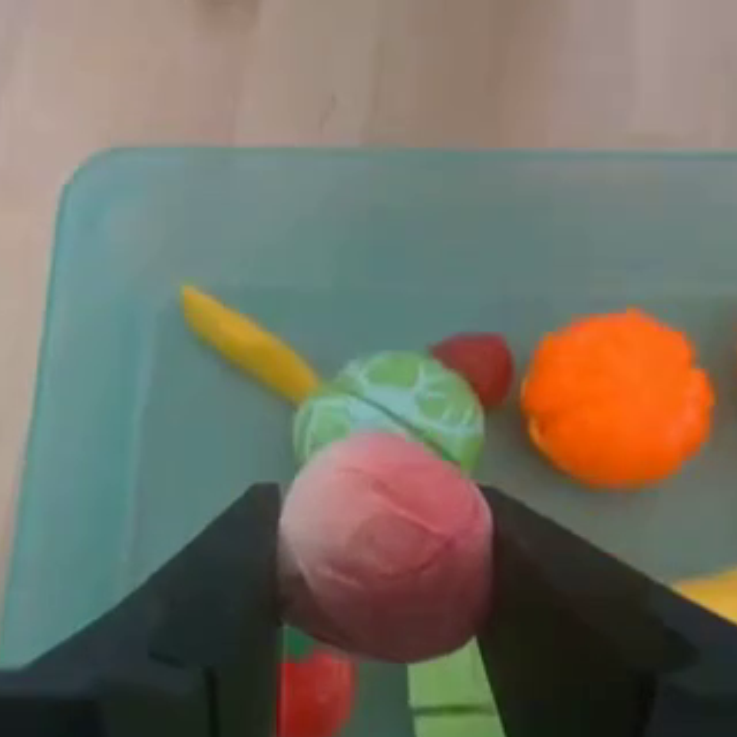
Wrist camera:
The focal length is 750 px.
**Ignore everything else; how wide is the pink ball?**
Around 2.5 cm

